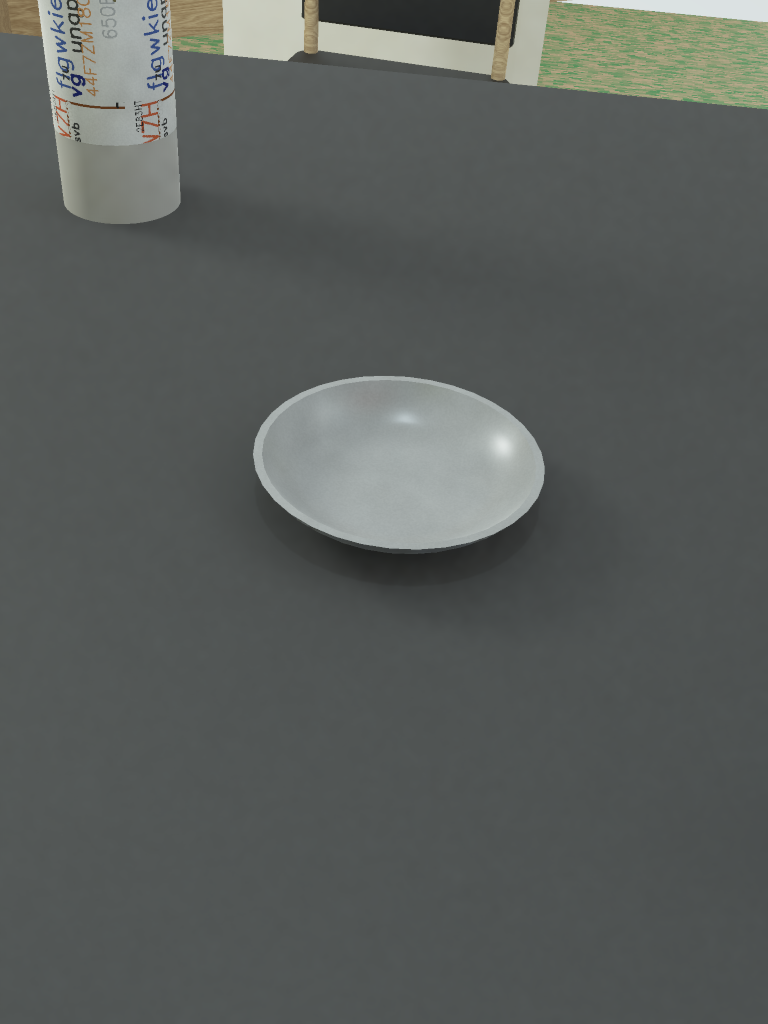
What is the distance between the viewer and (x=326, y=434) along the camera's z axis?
1.294 feet

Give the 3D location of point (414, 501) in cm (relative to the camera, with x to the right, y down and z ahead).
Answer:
(1.1, -0.4, 37.2)

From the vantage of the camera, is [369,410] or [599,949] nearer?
[599,949]

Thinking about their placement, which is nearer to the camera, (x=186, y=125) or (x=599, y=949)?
(x=599, y=949)

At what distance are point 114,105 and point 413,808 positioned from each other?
37.4cm

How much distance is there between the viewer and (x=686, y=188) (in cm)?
62.5

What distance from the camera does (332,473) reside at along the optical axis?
0.381m

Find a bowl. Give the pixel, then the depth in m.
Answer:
(398, 464), 0.388 m

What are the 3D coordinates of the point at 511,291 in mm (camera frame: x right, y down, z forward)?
(61, -105, 509)

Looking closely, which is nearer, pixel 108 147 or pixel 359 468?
pixel 359 468

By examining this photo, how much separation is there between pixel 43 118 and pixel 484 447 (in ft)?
1.348

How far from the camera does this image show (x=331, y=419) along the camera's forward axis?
39.7cm

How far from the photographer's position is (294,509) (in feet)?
1.120

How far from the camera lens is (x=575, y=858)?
0.885ft

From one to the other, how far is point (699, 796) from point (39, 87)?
0.614 meters

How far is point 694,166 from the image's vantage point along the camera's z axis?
2.146ft

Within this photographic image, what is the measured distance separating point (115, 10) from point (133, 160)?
2.70 inches

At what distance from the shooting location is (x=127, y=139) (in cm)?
51.2
